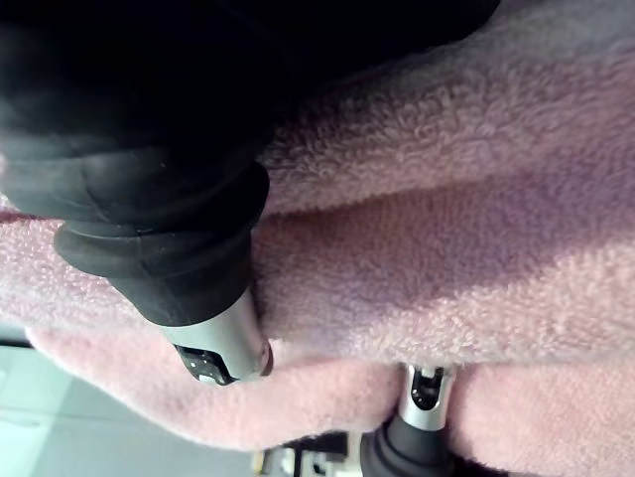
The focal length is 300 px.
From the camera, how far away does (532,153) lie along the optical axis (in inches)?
2.70

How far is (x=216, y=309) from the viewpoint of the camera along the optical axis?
0.236ft

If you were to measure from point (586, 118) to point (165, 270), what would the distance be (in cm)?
10.4

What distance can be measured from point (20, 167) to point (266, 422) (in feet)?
0.431

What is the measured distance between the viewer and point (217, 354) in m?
0.082

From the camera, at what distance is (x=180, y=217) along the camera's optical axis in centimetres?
6.4

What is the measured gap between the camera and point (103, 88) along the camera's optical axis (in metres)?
0.045

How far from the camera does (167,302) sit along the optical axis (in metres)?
0.068

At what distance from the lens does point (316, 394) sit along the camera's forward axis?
0.139 meters

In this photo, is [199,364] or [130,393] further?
[130,393]

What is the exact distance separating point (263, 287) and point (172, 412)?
0.306ft

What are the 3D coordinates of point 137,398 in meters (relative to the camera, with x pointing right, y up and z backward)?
(-0.074, -0.065, -0.129)

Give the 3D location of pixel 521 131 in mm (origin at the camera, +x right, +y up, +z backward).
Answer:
(48, 27, -67)

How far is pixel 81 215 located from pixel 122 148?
1.9cm

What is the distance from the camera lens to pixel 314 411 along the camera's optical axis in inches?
5.49

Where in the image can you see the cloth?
(446, 229)
